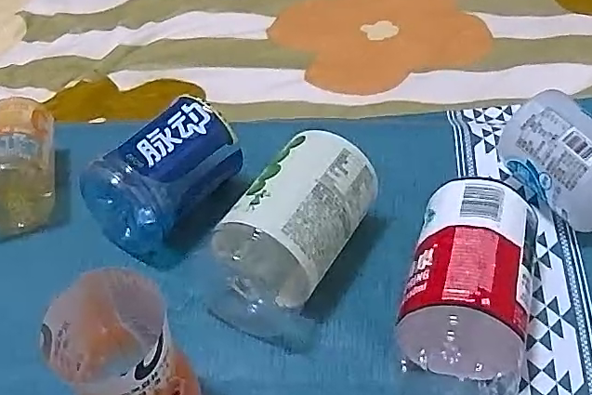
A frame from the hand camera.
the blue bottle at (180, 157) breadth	5.6 cm
